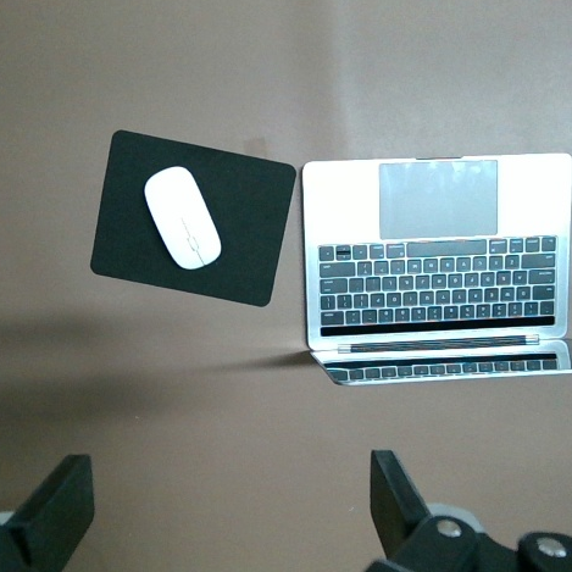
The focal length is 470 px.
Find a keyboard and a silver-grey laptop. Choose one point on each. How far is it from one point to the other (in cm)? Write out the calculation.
Keyboard: pixel (459, 284), depth ≈ 53.6 cm
Silver-grey laptop: pixel (437, 257), depth ≈ 53.1 cm
Difference in the image plane ≈ 4.0 cm
Depth difference = 53.6 − 53.1 = 0.5 cm
Total distance = √(difference in the image plane² + depth difference²) = √(4.0² + 0.5²) = 4.0 cm
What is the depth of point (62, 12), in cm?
49.9
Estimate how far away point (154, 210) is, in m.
0.502
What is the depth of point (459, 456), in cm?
56.4
